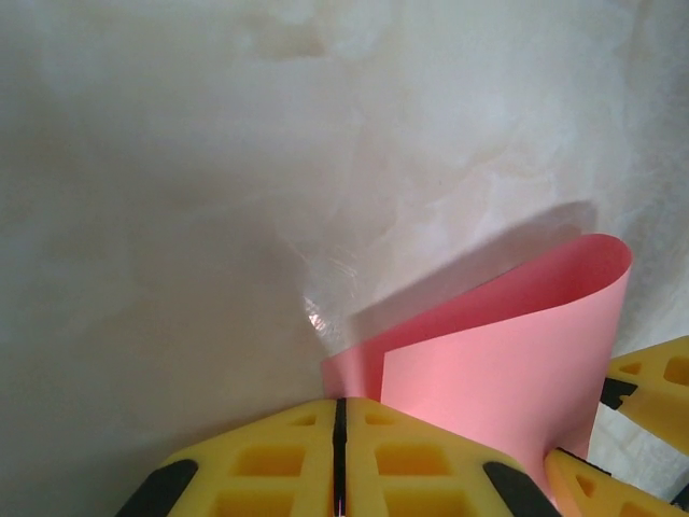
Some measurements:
[request] The paper at (506, 367): less than 7 in from camera?
[reply] yes
[request] Could you tell me how far apart the paper at (506, 367) and pixel (571, 240) really are?
[reply] 1.8 in
[request] In terms of distance to the camera, which is greater: pixel (571, 240) or pixel (151, 458)?
[reply] pixel (571, 240)
